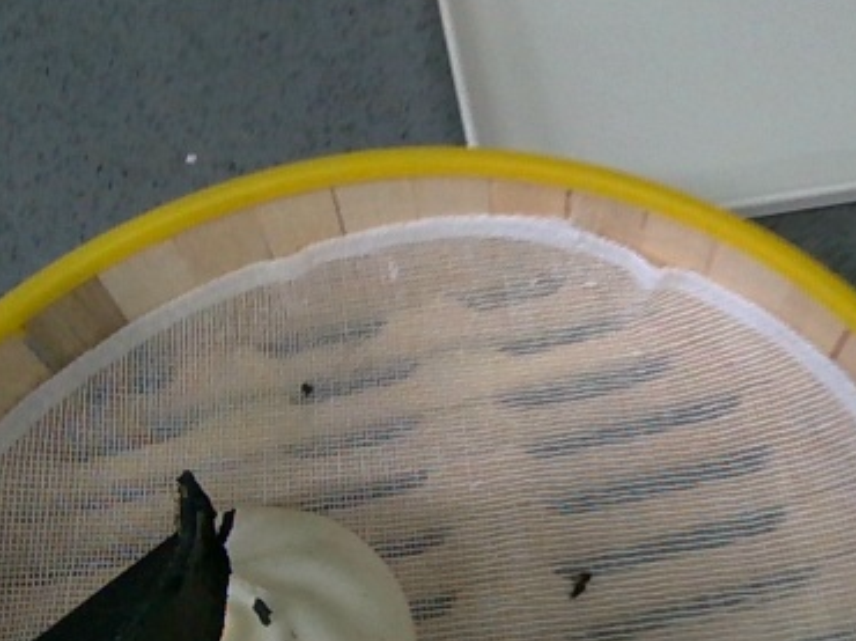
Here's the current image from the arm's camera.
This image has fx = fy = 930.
(1) Does the extended centerline of the gripper come within 0.03 meters of the yellow-rimmed wooden steamer basket at x=651, y=470?
[a] No
[b] Yes
Solution: [a] No
(2) How far should the end effector advance along its axis to be level with the yellow-rimmed wooden steamer basket at x=651, y=470?
[a] 0.139 meters
[b] 0.086 meters
Solution: [b] 0.086 meters
